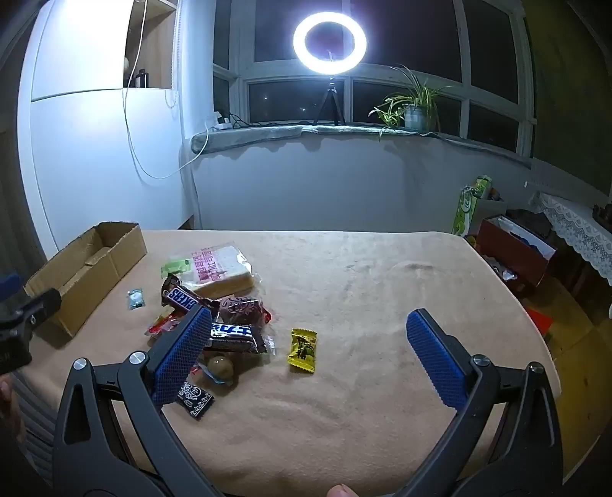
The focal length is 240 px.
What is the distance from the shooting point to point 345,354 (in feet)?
0.726

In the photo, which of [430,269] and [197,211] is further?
[197,211]

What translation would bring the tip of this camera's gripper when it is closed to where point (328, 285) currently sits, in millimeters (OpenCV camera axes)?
(29, 25, 195)

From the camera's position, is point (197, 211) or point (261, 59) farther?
point (261, 59)

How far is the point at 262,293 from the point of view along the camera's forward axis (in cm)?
31.2

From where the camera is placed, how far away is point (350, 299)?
298 mm

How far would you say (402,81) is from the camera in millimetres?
1199

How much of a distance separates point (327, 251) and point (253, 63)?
1468mm

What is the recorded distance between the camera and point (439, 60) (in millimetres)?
1094

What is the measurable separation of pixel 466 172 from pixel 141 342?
108.0cm

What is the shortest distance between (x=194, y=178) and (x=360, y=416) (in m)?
0.920

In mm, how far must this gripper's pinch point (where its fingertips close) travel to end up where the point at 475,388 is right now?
96

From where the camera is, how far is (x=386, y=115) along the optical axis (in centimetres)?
64.5

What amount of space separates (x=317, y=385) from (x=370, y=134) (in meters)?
0.772

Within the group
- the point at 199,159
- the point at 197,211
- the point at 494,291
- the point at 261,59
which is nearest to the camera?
the point at 494,291

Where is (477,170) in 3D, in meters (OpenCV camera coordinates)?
(0.699, -0.292, 0.751)

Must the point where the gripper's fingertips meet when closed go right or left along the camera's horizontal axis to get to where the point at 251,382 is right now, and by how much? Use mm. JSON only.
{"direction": "left", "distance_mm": 54}

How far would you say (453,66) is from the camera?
109.3 cm

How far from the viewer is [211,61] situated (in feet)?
2.700

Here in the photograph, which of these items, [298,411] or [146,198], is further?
[146,198]

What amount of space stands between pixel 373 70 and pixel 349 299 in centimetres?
152.6

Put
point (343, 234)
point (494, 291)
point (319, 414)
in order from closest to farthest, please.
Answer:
point (319, 414), point (494, 291), point (343, 234)

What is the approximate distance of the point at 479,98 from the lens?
1152mm

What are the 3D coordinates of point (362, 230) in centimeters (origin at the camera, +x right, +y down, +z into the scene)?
(21.3, -4.5, 89.4)

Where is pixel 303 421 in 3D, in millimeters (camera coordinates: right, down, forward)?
(-3, 152, 157)

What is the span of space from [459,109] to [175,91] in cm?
176.3

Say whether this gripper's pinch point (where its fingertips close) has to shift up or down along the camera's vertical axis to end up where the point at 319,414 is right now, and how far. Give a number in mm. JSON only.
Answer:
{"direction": "down", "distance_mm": 112}
